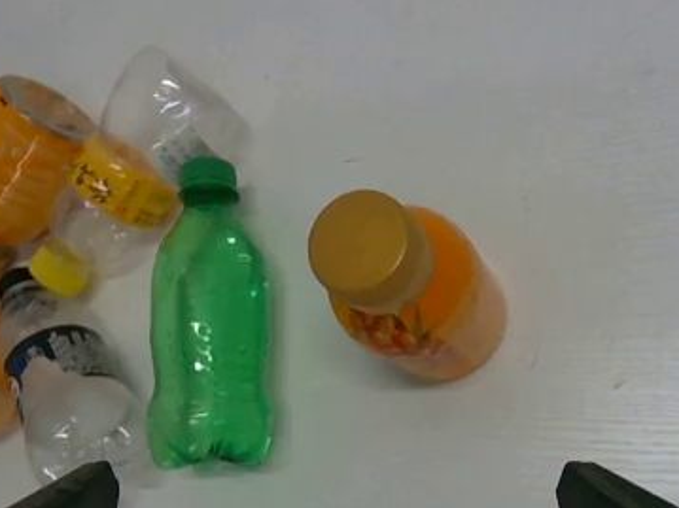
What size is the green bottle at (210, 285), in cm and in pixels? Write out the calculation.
Actual span ≈ 15.7 cm
Edge pixels: (210, 157), (210, 457)
Span in the image = 457 - 157 = 300 px
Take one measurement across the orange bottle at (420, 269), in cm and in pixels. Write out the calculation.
Actual span ≈ 5.9 cm
Edge pixels: (353, 337), (460, 230)
Span in the image = sqrt((460 - 353)^2 + (337 - 230)^2) = 151 px
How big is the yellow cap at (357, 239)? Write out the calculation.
Actual span ≈ 4.4 cm
Edge pixels: (326, 208), (416, 297)
Span in the image = sqrt((416 - 326)^2 + (297 - 208)^2) = 127 px
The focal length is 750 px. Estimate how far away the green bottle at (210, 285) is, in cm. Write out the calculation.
Distance from the camera = focal length * actual span / span in the image = 750 * 15.7 / 300 = 39.2 cm
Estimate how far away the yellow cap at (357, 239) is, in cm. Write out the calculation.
Distance from the camera = focal length * actual span / span in the image = 750 * 4.4 / 127 = 26.0 cm
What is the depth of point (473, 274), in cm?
28.9
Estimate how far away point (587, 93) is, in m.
0.355
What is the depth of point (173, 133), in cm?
40.5
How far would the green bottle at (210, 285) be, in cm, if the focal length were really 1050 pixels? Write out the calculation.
Distance from the camera = focal length * actual span / span in the image = 1050 * 15.7 / 300 = 55.0 cm
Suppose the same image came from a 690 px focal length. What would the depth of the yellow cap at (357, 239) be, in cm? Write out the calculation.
Distance from the camera = focal length * actual span / span in the image = 690 * 4.4 / 127 = 23.9 cm
